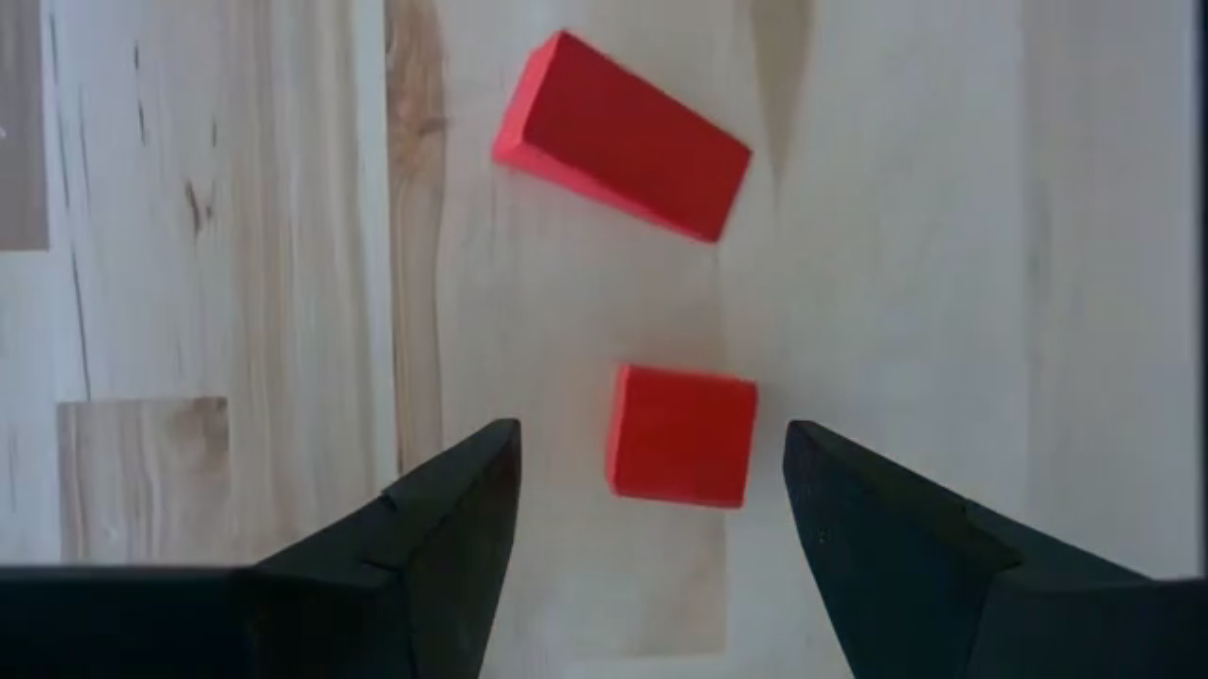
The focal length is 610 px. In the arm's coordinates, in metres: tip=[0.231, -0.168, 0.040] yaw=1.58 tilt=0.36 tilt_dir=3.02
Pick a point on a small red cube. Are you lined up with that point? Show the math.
Small red cube: at (682, 438)
Spot straight below the gripper: (646, 430)
Gap right in the picture ≈ 0.009 m
Gap up in the picture ≈ -0.002 m
Picture right, in the arm's axes = (cos(yaw), sin(yaw)) = (cos(1.58), sin(1.58)) = (-0.009, 1.000)
Picture up, in the arm's axes = (-sin(yaw), cos(yaw)) = (-1.000, -0.009)
Move = gap right × picture right + gap up × picture up = 0.009 × (-0.009, 1.000) + (-0.002) × (-1.000, -0.009) = (0.002, 0.009) m
New position = tip + move = (0.231, -0.168) + (0.002, 0.009) = (0.233, -0.159) m
Distance to move = √(0.002² + 0.009²) = 0.009 m
Lined up (within 0.02 m)? 0.009 < 0.02, so yes
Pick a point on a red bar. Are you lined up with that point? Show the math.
Red bar: at (623, 138)
Spot straight below the gripper: (646, 430)
Gap right in the picture ≈ -0.004 m
Gap up in the picture ≈ 0.071 m
Picture right, in the arm's axes = (cos(yaw), sin(yaw)) = (cos(1.58), sin(1.58)) = (-0.009, 1.000)
Picture up, in the arm's axes = (-sin(yaw), cos(yaw)) = (-1.000, -0.009)
Move = gap right × picture right + gap up × picture up = -0.004 × (-0.009, 1.000) + 0.071 × (-1.000, -0.009) = (-0.071, -0.005) m
New position = tip + move = (0.231, -0.168) + (-0.071, -0.005) = (0.160, -0.173) m
Distance to move = √((-0.071)² + (-0.005)²) = 0.071 m
Lined up (within 0.02 m)? 0.071 ≥ 0.02, so no
